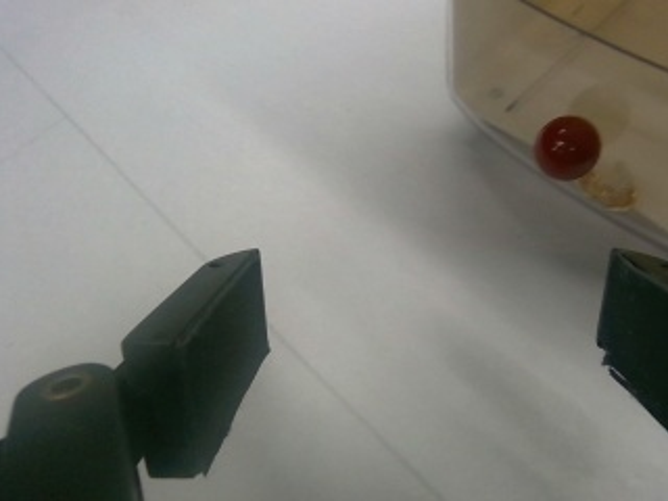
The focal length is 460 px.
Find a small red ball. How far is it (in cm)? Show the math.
Position in the image: (568, 140)
Edge pixels: (535, 147), (600, 147)
Size in the image = 600 - 535 = 65 px
Actual size ~ 1.7 cm
Depth = focal length * actual size / size in the image = 460 * 1.7 / 65 = 12.0 cm
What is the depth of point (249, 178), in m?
0.20
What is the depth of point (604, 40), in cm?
18.8
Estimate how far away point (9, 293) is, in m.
0.19
